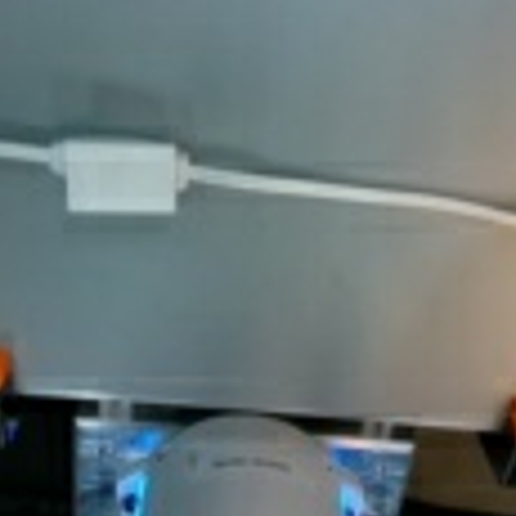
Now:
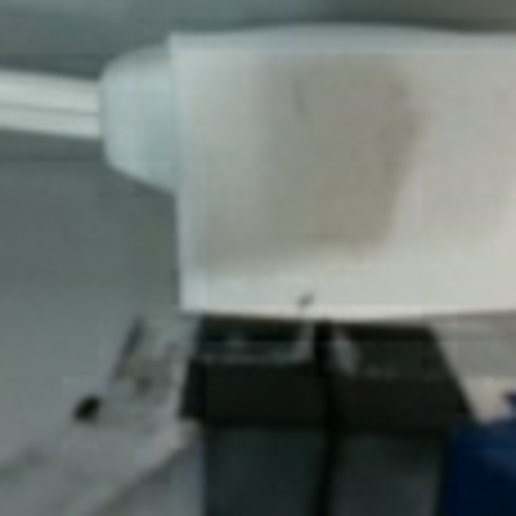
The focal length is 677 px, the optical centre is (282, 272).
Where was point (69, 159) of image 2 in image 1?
[40, 171]
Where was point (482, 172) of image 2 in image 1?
[141, 173]
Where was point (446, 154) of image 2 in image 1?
[133, 168]
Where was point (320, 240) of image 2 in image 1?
[106, 189]
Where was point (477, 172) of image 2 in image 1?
[140, 173]
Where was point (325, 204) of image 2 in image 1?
[107, 180]
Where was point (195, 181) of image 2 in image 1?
[74, 173]
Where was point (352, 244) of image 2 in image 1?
[114, 190]
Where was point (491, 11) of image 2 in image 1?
[162, 134]
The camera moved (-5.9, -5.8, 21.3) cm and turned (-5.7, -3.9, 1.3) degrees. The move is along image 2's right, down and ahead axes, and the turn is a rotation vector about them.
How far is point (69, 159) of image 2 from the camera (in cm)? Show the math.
Match in image 1: (40, 171)
Lens distortion: small
Without the rotation = (40, 171) rotated by (5.7, 3.9, -1.3) degrees = (84, 109)
Parallax in y = 109 - 159 = -50 px
Pixels from centre = 109 - 272 = -163 px
Depth = (focal length × move down - pixels from centre × move ahead) / parallax = (677 × (-5.8) - (-163) × 21.3) / (-50) = (-3926.6 - (-3471.9)) / (-50) = -454.7 / (-50) = 9.1 cm
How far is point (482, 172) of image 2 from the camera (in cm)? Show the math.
Match in image 1: (141, 173)
Lens distortion: small
Without the rotation = (141, 173) rotated by (5.7, 3.9, -1.3) degrees = (183, 107)
Parallax in x = 183 - 482 = -299 px
Pixels from centre = 183 - 282 = -99 px
Depth = (focal length × move right - pixels from centre × move ahead) / parallax = (677 × (-5.9) - (-99) × 21.3) / (-299) = (-3994.3 - (-2108.7)) / (-299) = -1885.6 / (-299) = 6.3 cm
